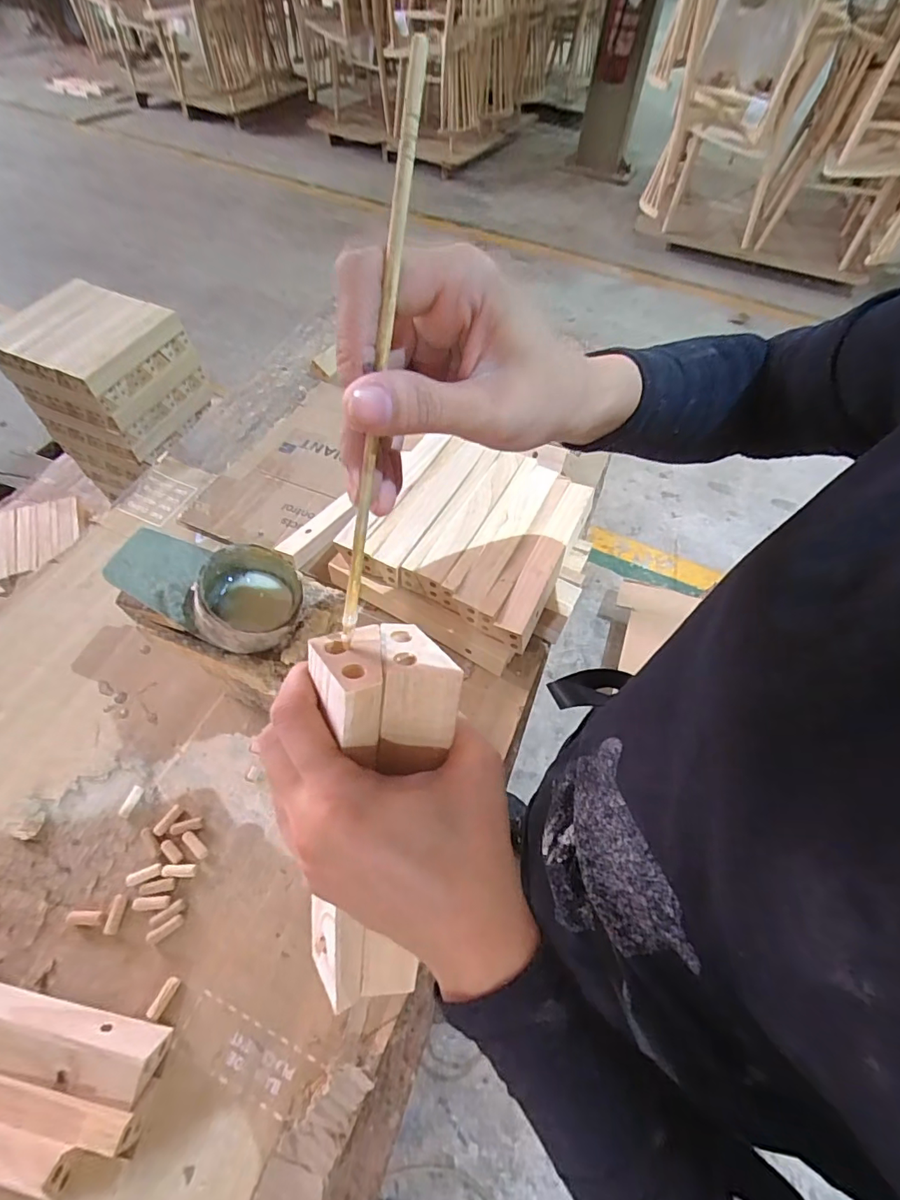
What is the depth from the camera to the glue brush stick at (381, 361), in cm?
18.0
